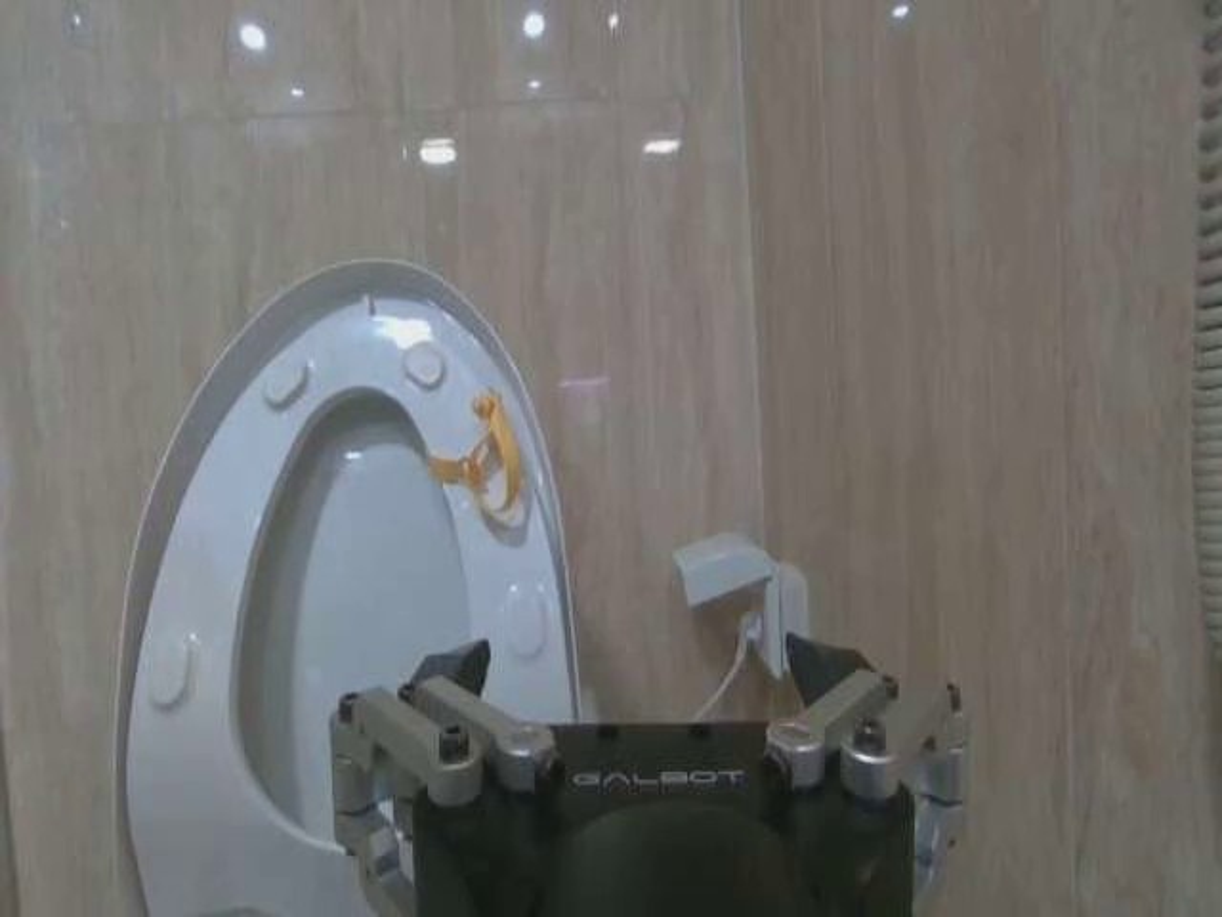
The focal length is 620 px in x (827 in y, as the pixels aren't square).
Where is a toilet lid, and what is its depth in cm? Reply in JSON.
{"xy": [312, 554], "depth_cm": 57.4}
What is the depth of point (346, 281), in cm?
61.0
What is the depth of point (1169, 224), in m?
0.298
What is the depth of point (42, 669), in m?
0.806
